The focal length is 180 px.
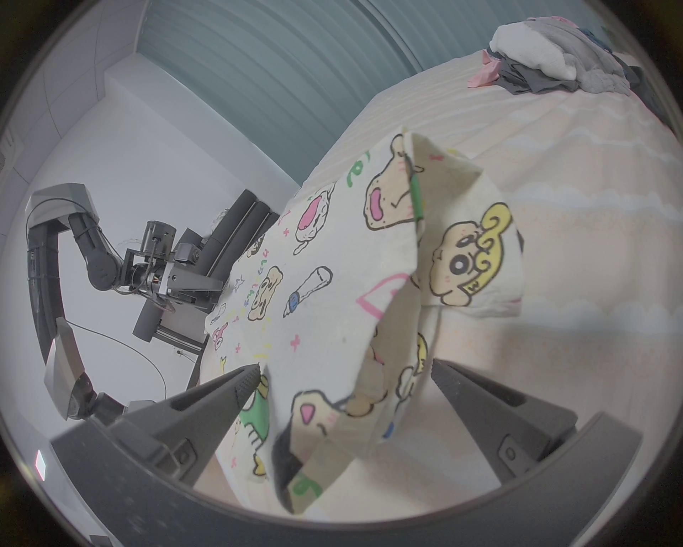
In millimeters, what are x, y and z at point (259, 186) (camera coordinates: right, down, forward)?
(-854, -918, 1734)

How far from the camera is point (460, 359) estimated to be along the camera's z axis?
72 millimetres

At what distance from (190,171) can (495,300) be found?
2142 millimetres

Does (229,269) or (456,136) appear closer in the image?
(456,136)

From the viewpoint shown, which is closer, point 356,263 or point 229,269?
point 356,263

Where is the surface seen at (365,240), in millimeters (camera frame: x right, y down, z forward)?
(11, -14, 80)

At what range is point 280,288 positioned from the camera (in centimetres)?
12.9

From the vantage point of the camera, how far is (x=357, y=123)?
583 millimetres

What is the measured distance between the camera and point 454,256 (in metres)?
0.079

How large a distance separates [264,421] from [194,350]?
195.8 centimetres

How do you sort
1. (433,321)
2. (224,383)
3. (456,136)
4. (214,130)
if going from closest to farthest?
(224,383) < (433,321) < (456,136) < (214,130)

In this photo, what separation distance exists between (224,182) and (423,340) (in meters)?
2.066

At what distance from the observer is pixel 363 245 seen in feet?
0.264

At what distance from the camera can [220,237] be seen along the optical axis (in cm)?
147.1

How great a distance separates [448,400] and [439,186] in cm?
10.2

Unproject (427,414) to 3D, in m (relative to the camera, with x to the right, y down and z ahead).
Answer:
(0.040, 0.065, 0.067)

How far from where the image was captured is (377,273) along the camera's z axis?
0.228ft

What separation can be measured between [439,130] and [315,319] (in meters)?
0.286

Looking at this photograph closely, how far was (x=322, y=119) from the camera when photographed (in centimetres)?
126.9

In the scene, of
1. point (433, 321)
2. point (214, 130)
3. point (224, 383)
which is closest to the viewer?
point (224, 383)

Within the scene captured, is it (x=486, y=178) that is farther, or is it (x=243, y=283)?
(x=243, y=283)

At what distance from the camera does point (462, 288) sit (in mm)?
75

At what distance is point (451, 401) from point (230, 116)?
2335mm
